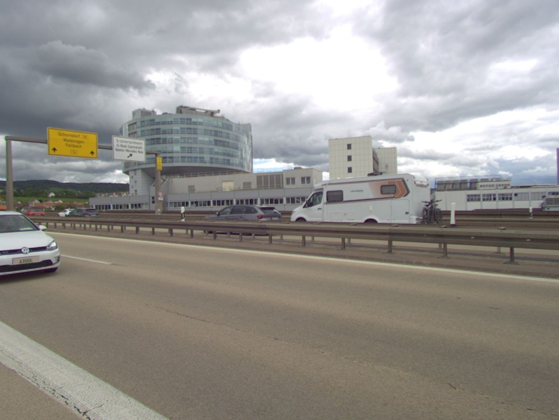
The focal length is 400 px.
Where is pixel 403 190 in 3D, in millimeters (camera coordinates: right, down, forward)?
(5269, -803, 17482)

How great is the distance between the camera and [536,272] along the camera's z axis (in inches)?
310

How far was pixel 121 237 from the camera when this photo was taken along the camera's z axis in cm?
1690

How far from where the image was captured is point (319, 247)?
37.5 ft

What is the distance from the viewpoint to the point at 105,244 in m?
14.1

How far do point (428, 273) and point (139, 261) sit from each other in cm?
679

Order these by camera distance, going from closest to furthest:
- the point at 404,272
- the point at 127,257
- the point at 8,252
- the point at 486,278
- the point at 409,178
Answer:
the point at 486,278 → the point at 404,272 → the point at 8,252 → the point at 127,257 → the point at 409,178

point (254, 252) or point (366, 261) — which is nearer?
point (366, 261)

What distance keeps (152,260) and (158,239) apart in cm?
526

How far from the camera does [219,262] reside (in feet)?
31.2

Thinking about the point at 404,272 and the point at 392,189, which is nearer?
the point at 404,272

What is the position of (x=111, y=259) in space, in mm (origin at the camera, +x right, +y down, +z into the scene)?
(-4538, 1301, 10320)

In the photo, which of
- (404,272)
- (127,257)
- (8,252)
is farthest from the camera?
(127,257)

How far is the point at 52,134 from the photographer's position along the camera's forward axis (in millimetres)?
33564

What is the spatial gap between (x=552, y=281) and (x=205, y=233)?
12.2m

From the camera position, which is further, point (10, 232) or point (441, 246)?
point (441, 246)

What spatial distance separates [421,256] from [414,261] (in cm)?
36

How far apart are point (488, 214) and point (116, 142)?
3259 cm

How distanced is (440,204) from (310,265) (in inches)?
383

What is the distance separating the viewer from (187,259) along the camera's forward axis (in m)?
10.1

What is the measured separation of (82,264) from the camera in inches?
377

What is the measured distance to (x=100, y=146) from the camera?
1469 inches

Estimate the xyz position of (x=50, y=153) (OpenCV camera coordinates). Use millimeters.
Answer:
(-20317, -4877, 33367)
